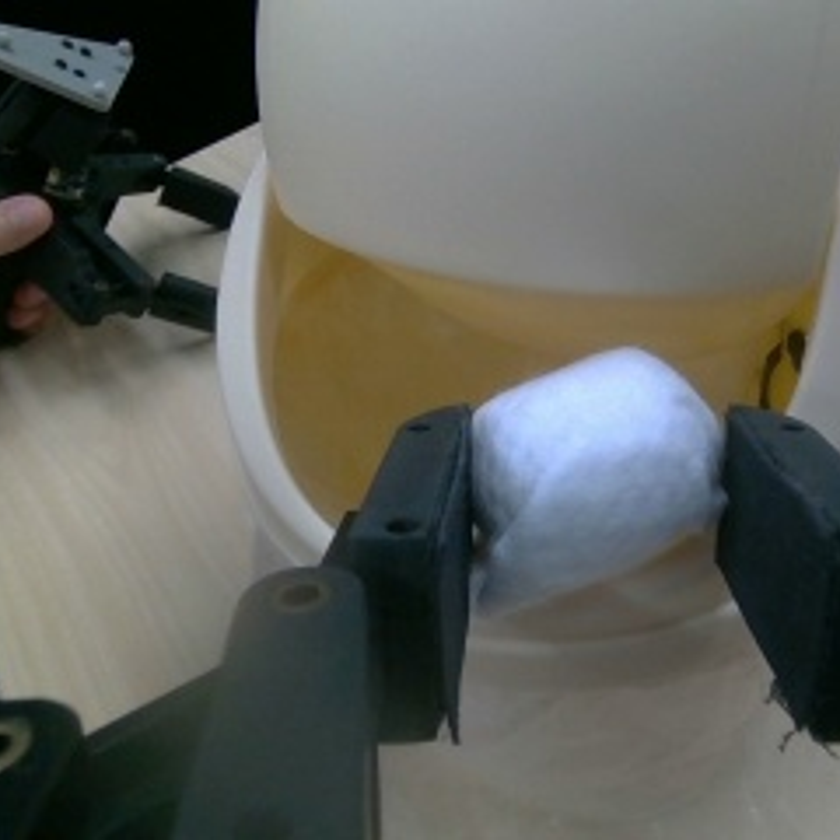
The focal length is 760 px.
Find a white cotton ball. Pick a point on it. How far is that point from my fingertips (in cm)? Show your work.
Where the fingertips would meet: at (590, 463), depth ≈ 11.2 cm
White cotton ball: at (596, 442), depth ≈ 9.3 cm
Ahead = object depth − fingertip depth = 9.3 − 11.2 = -1.9 cm
Right of the fingertips ≈ -0.1 cm
Down from the fingertips ≈ -0.4 cm
Total distance = √(ahead² + right² + down²) = √((-1.9)² + (-0.1)² + (-0.4)²) = 1.9 cm
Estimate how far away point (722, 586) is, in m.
0.106
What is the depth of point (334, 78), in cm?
11.2
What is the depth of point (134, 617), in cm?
28.6
